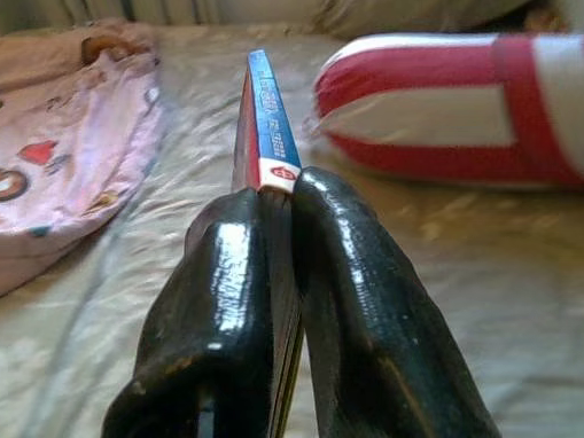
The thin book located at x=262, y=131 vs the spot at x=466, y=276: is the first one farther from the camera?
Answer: no
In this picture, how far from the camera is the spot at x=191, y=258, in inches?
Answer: 2.6 in
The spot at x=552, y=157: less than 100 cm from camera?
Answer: yes
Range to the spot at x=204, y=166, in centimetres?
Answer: 78.2 cm
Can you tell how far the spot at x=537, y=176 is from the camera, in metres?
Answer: 0.646 m
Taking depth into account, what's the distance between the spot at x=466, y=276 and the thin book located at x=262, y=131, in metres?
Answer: 0.531 m
